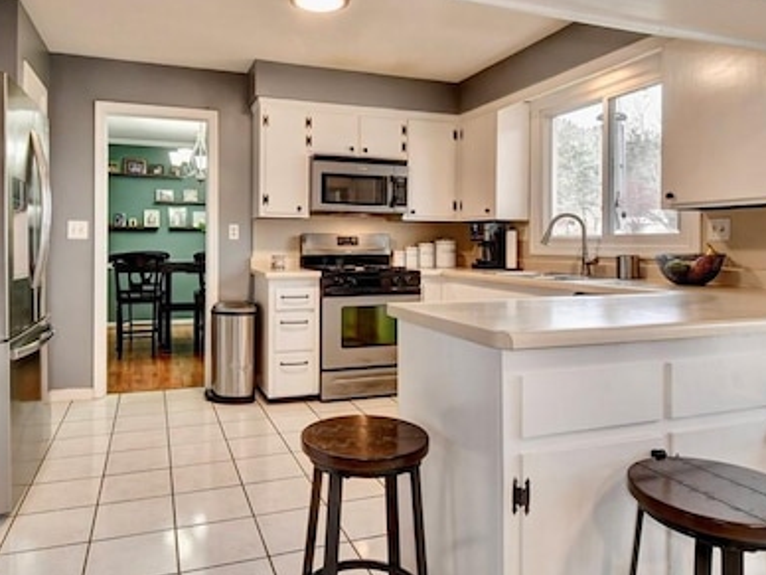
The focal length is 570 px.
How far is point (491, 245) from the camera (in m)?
4.258
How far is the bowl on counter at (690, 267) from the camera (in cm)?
261.7
